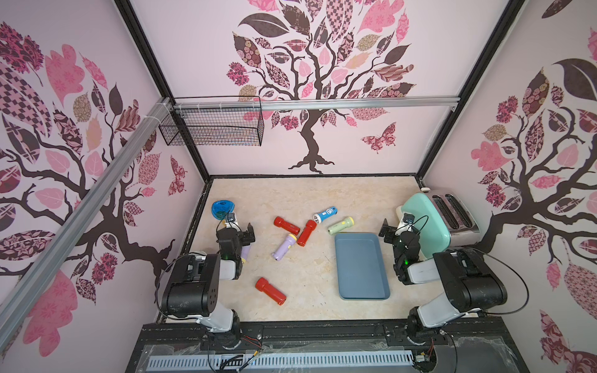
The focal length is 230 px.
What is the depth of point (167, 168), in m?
0.870
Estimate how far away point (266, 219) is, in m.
1.067
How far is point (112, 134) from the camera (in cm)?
66.5
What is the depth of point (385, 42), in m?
0.795
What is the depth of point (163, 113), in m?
0.853
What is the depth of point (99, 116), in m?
0.623
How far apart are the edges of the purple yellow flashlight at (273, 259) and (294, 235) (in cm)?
12.9
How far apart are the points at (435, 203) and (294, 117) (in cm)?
69.8
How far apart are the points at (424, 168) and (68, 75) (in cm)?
139.6
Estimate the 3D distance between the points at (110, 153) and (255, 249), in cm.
58.2
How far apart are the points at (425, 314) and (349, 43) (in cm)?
90.4
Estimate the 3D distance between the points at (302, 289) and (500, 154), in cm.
85.0
